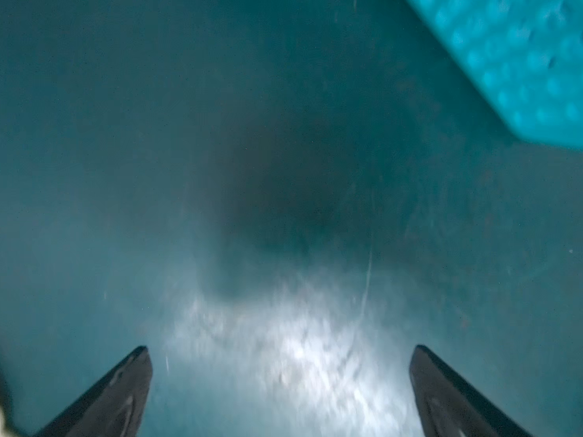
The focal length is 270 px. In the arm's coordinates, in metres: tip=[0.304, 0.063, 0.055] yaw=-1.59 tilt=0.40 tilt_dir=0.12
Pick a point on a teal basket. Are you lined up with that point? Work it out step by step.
Teal basket: at (557, 51)
Spot straight below the gripper: (282, 309)
Gap right in the picture ~ 0.091 m
Gap up in the picture ~ 0.101 m
Picture right, in the arm's axes = (cos(yaw), sin(yaw)) = (cos(-1.59), sin(-1.59)) = (-0.019, -1.000)
Picture up, in the arm's axes = (-sin(yaw), cos(yaw)) = (1.000, -0.019)
Move = gap right * picture right + gap up * picture up = 0.091 * (-0.019, -1.000) + 0.101 * (1.000, -0.019) = (0.099, -0.093) m
Goal = tip + move = (0.304, 0.063) + (0.099, -0.093) = (0.403, -0.030) m
Length of the move = sqrt(0.099**2 + (-0.093)**2) = 0.136 m
Lined up (within 0.02 m)? 0.136 >= 0.02, so no
